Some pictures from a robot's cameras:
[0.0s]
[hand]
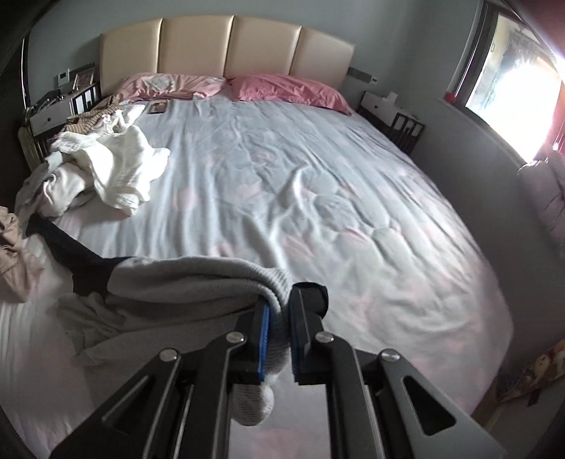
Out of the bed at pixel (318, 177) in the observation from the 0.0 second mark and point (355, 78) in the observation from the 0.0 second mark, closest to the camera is the bed at pixel (318, 177) in the observation from the 0.0 second mark.
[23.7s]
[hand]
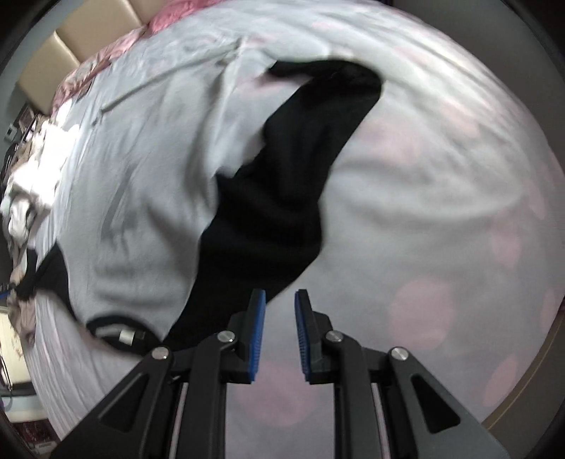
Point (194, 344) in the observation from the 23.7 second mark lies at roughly 0.169 m from the camera.
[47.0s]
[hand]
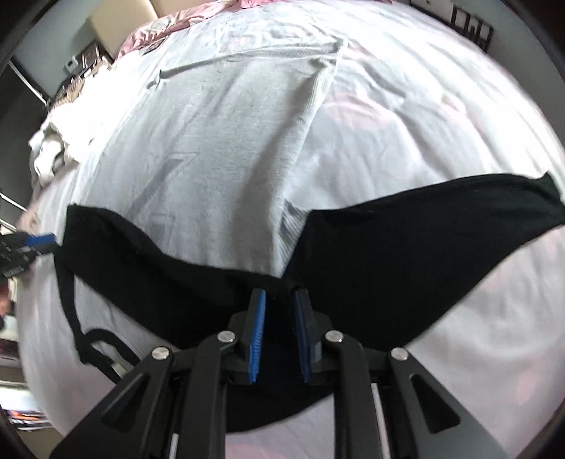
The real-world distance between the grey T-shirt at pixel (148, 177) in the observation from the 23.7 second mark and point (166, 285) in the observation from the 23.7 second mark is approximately 0.136 m.
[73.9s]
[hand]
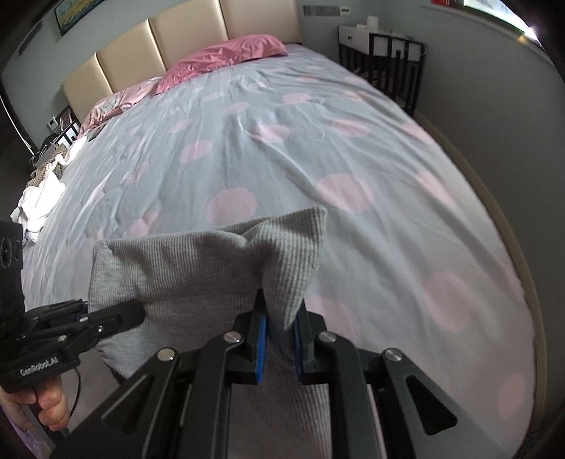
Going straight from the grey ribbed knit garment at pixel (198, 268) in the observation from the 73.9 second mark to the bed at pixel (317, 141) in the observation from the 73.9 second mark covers 0.297 m.
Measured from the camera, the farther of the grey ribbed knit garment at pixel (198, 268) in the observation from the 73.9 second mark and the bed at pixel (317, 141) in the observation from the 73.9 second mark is the bed.
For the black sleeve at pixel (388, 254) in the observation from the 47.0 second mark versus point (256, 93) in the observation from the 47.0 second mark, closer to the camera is the black sleeve at pixel (388, 254) in the observation from the 47.0 second mark.
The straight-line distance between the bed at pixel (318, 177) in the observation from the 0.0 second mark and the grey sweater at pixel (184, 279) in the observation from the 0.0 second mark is 0.393 m.
